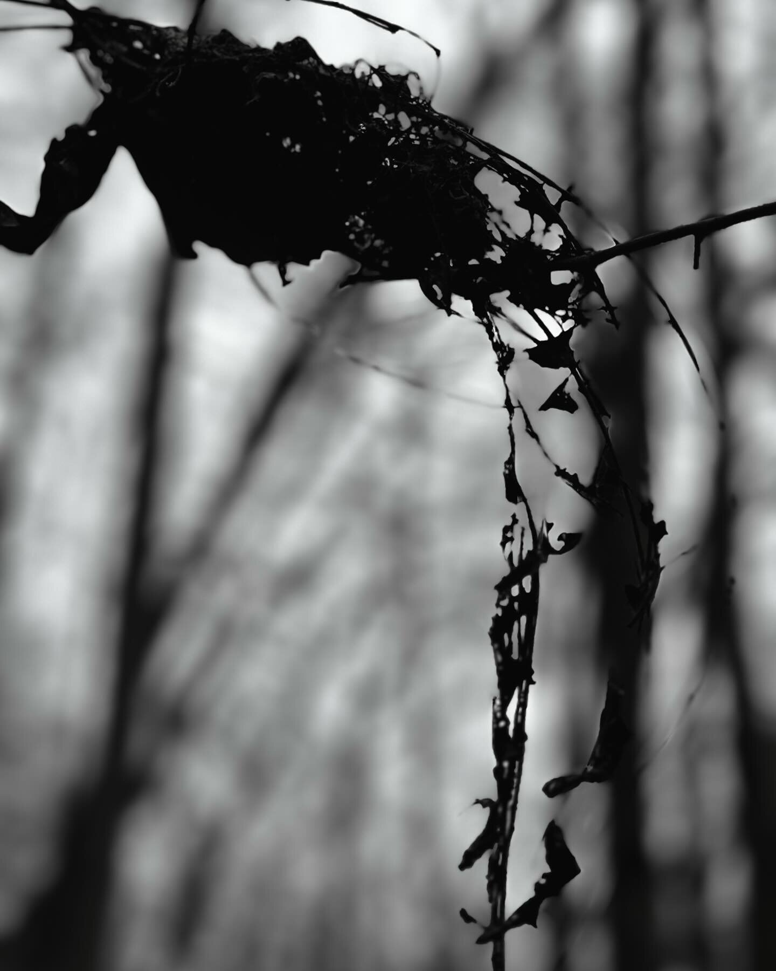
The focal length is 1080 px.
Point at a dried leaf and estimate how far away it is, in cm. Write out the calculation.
Pixel: (543, 886)
Endpoints: (487, 943), (567, 847)
Apparent size = √((567 − 487)² + (943 − 847)²) = 125 px
Physical size ≈ 2.9 cm
Depth = focal length × physical size / apparent size = 1080 × 2.9 / 125 = 25.1 cm
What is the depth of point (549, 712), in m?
0.349
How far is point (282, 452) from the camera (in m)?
0.343
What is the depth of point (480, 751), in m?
0.339
